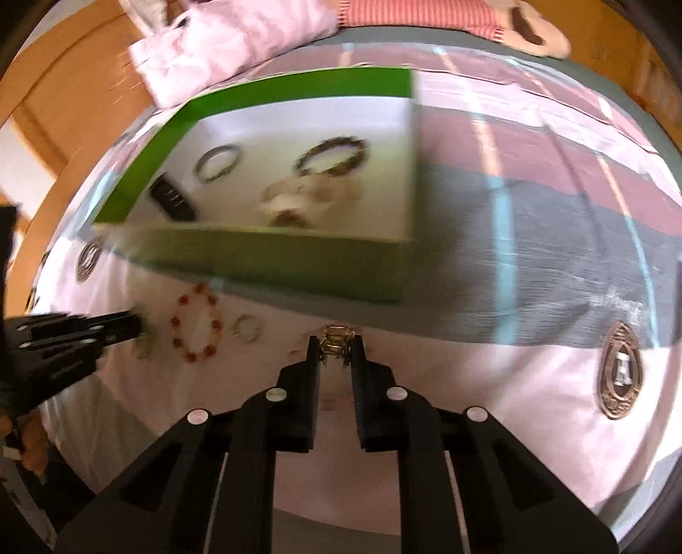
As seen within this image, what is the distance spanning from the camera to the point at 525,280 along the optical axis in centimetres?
15.6

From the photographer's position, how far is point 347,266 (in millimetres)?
131

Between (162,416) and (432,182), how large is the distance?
300mm

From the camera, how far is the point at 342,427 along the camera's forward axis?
0.453ft

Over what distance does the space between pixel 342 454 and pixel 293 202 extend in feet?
0.528

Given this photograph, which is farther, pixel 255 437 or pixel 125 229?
pixel 125 229

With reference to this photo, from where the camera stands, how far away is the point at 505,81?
295mm

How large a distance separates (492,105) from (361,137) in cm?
21.1

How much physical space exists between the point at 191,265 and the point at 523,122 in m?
0.414

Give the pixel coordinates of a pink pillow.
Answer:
(230,47)

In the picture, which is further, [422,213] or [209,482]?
[422,213]

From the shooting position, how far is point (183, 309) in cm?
19.2

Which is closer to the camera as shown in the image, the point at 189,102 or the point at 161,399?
the point at 161,399

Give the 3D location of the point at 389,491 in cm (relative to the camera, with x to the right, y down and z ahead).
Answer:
(3.1, 12.6, 11.4)

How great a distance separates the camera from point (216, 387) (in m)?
0.160

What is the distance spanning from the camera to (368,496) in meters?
0.115

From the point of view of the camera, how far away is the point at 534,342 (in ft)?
0.445

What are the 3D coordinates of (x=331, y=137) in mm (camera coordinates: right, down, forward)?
(-6, -152, 255)
